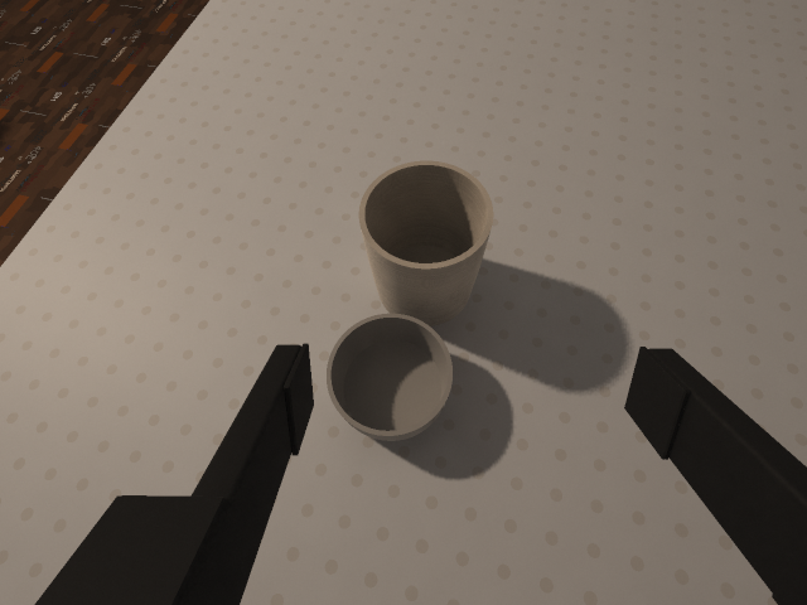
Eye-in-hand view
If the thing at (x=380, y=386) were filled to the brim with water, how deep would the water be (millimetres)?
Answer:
approx. 32 millimeters
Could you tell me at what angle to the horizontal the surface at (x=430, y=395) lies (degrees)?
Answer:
approx. 0°
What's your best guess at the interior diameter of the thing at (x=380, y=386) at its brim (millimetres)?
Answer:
approx. 68 millimeters
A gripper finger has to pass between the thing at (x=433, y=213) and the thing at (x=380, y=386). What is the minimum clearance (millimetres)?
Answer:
approx. 7 millimeters
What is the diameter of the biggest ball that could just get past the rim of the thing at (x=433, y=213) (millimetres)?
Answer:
approx. 68 millimeters
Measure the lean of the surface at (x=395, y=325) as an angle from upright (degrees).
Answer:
approx. 2°
